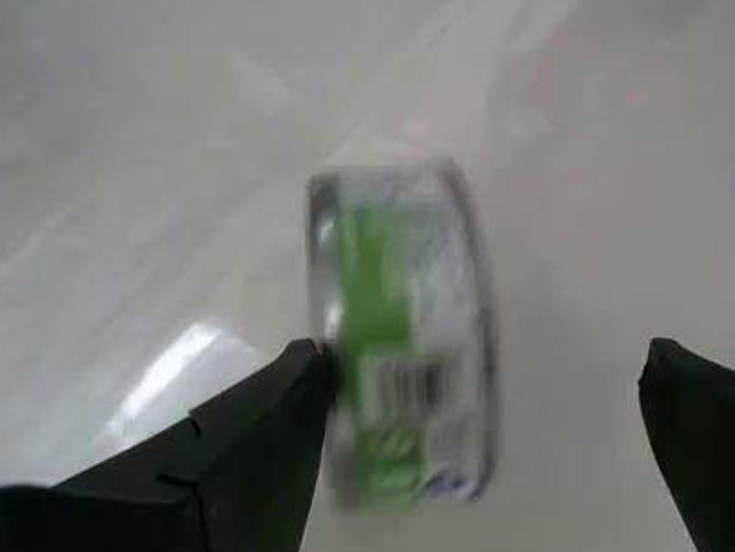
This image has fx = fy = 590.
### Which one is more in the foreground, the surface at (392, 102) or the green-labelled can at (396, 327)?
The green-labelled can at (396, 327) is closest.

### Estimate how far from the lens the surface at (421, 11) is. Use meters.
That's 0.232 m.

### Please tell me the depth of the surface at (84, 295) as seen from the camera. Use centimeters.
About 19.6 cm.

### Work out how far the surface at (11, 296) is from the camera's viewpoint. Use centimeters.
About 19.4 cm.

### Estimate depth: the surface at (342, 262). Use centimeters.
Estimated at 12.6 cm.

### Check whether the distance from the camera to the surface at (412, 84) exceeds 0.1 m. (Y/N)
Y

